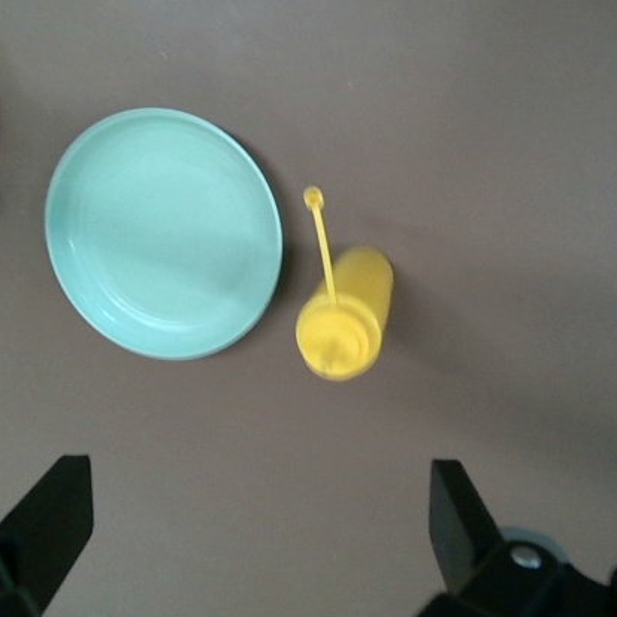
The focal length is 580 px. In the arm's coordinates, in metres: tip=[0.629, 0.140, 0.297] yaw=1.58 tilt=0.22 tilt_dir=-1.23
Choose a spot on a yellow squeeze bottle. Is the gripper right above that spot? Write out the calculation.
Yellow squeeze bottle: pixel (341, 321)
Spot straight below the gripper: (339, 320)
Offset right in the picture ≈ 0.001 m
Offset up in the picture ≈ -0.001 m
Picture right, in the arm's axes = (cos(yaw), sin(yaw)) = (cos(1.58), sin(1.58)) = (-0.009, 1.000)
Picture up, in the arm's axes = (-sin(yaw), cos(yaw)) = (-1.000, -0.009)
Move = offset right · picture right + offset up · picture up = 0.001 · (-0.009, 1.000) + (-0.001) · (-1.000, -0.009) = (0.001, 0.001) m
New position = tip + move = (0.629, 0.140) + (0.001, 0.001) = (0.630, 0.141) m
Length of the move = √(0.001² + 0.001²) = 0.001 m
Lined up (within 0.02 m)? 0.001 < 0.02, so yes
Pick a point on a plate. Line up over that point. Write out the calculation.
Plate: pixel (166, 239)
Spot straight below the gripper: (339, 320)
Offset right in the picture ≈ -0.160 m
Offset up in the picture ≈ 0.019 m
Picture right, in the arm's axes = (cos(yaw), sin(yaw)) = (cos(1.58), sin(1.58)) = (-0.009, 1.000)
Picture up, in the arm's axes = (-sin(yaw), cos(yaw)) = (-1.000, -0.009)
Move = offset right · picture right + offset up · picture up = -0.160 · (-0.009, 1.000) + 0.019 · (-1.000, -0.009) = (-0.018, -0.160) m
New position = tip + move = (0.629, 0.140) + (-0.018, -0.160) = (0.611, -0.020) m
Length of the move = √((-0.018)² + (-0.160)²) = 0.161 m
Lined up to begin with (within 0.02 m)? 0.161 ≥ 0.02, so no
